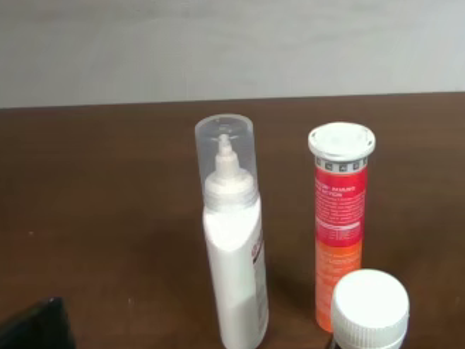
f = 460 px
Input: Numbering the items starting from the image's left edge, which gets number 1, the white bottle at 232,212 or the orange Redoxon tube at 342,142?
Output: the white bottle
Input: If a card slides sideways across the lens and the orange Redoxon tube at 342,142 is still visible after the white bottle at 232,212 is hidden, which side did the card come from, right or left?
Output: left
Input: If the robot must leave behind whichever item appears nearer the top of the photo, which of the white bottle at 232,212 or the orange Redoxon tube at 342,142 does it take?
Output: the white bottle
